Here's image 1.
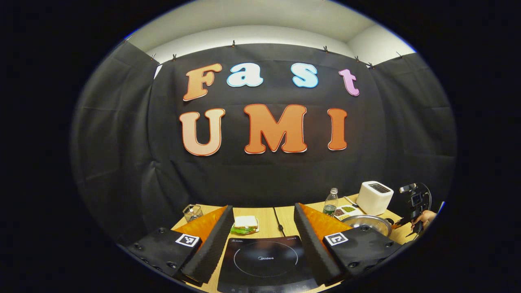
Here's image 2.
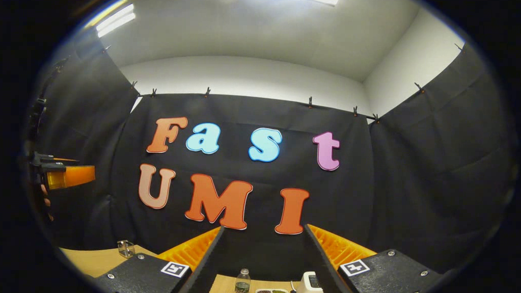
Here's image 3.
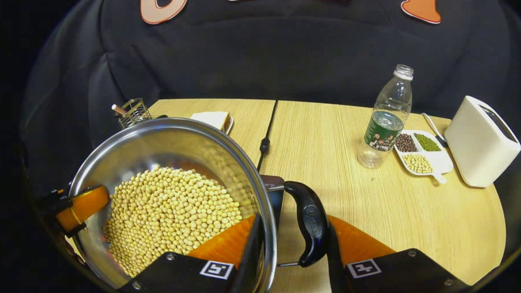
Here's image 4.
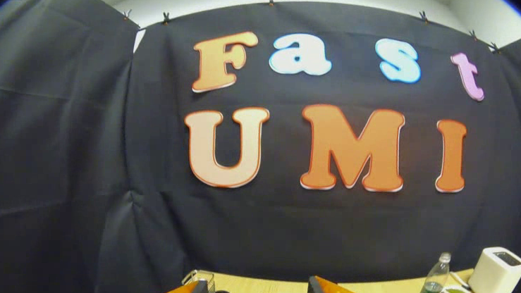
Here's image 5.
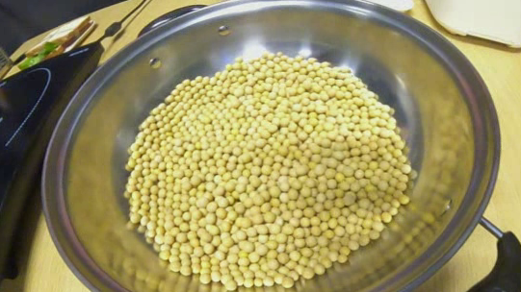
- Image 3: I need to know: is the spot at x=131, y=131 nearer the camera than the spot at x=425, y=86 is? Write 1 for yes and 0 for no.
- 1
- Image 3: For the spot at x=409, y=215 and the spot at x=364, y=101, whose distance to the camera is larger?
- The spot at x=364, y=101 is further.
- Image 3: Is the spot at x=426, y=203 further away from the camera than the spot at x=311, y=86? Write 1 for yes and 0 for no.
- 0
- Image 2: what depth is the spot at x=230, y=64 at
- Estimated at 206 cm.
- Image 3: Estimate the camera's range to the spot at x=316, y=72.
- Depth: 53 cm.
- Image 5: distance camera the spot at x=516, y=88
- The depth is 26 cm.
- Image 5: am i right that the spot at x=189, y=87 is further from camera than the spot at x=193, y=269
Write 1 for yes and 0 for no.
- 1
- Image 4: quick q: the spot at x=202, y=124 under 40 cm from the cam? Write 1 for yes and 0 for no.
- 0
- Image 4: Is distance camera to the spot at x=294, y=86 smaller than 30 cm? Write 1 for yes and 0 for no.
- 0
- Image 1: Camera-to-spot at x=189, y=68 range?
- Roughly 63 cm from the viewpoint.
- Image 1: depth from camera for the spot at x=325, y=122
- Approximately 63 cm.
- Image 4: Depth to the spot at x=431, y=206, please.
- 54 cm, roughly.
